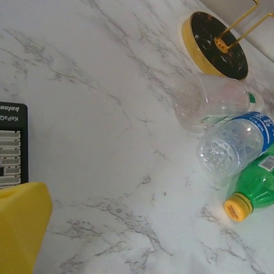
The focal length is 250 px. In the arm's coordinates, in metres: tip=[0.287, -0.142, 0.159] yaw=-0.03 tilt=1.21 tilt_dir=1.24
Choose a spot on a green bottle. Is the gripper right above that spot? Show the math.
Green bottle: pixel (267, 174)
Going straight down, the gripper lands at: (55, 238)
Error right in the picture ≈ 0.225 m
Error up in the picture ≈ 0.094 m
Picture right, in the arm's axes = (cos(yaw), sin(yaw)) = (cos(-0.03), sin(-0.03)) = (1.000, -0.030)
Picture up, in the arm's axes = (-sin(yaw), cos(yaw)) = (0.030, 1.000)
Move = error right × picture right + error up × picture up = 0.225 × (1.000, -0.030) + 0.094 × (0.030, 1.000) = (0.228, 0.087) m
Target = tip + move = (0.287, -0.142) + (0.228, 0.087) = (0.515, -0.055) m
Length of the move = √(0.228² + 0.087²) = 0.244 m
Lined up (within 0.02 m)? 0.244 ≥ 0.02, so no
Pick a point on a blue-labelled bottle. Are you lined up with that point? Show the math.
Blue-labelled bottle: pixel (242, 142)
Going straight down, the gripper lands at: (55, 238)
Error right in the picture ≈ 0.170 m
Error up in the picture ≈ 0.118 m
Picture right, in the arm's axes = (cos(yaw), sin(yaw)) = (cos(-0.03), sin(-0.03)) = (1.000, -0.030)
Picture up, in the arm's axes = (-sin(yaw), cos(yaw)) = (0.030, 1.000)
Move = error right × picture right + error up × picture up = 0.170 × (1.000, -0.030) + 0.118 × (0.030, 1.000) = (0.174, 0.113) m
Target = tip + move = (0.287, -0.142) + (0.174, 0.113) = (0.461, -0.029) m
Length of the move = √(0.174² + 0.113²) = 0.207 m
Lined up (within 0.02 m)? 0.207 ≥ 0.02, so no
